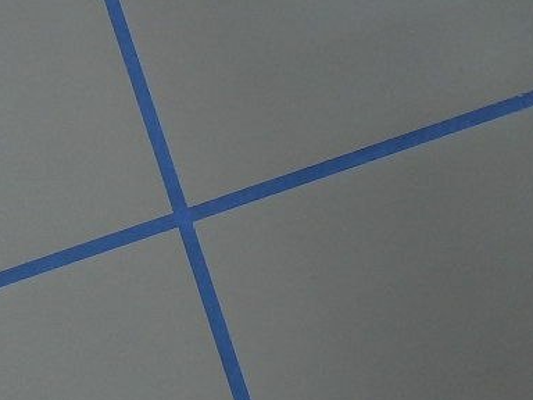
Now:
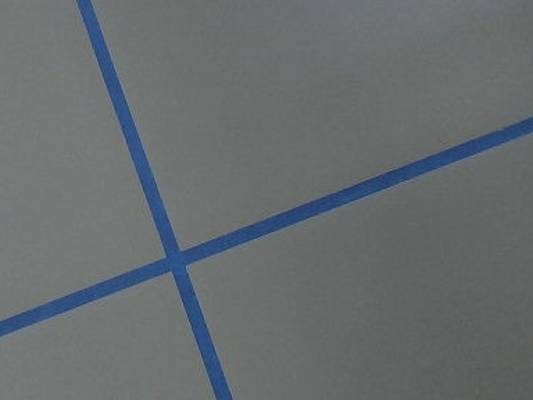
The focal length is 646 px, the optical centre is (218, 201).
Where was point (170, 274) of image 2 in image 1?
[176, 230]
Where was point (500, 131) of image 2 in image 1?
[518, 97]
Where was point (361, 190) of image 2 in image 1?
[374, 152]
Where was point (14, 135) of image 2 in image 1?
[20, 83]
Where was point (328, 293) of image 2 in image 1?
[336, 255]
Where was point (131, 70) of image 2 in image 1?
[142, 20]
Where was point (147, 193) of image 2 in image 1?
[155, 147]
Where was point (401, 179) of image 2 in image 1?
[415, 143]
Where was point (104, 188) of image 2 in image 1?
[111, 140]
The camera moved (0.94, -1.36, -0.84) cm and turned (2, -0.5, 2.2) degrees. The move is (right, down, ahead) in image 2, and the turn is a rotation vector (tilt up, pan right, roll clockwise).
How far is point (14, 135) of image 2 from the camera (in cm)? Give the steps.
In image 1: (20, 83)
Lens distortion: small
With the camera's turn undone = (20, 83) rotated by (-2, 0.5, -2.2) degrees = (23, 114)
Shift in y = 114 − 135 = -21 px
Pixels from centre = 114 − 201 = -87 px
Depth = (focal length × move down − pixels from centre × move ahead) / shift = (646 × (-1.36) − (-87) × (-0.84)) / (-21) = (-878.56 − 73.08) / (-21) = -951.64 / (-21) = 45.3 cm
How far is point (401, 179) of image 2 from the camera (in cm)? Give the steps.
In image 1: (415, 143)
Lens distortion: small
With the camera's turn undone = (415, 143) rotated by (-2, 0.5, -2.2) degrees = (419, 158)
Shift in y = 158 − 179 = -21 px
Pixels from centre = 158 − 201 = -43 px
Depth = (focal length × move down − pixels from centre × move ahead) / shift = (646 × (-1.36) − (-43) × (-0.84)) / (-21) = (-878.56 − 36.12) / (-21) = -914.68 / (-21) = 43.6 cm
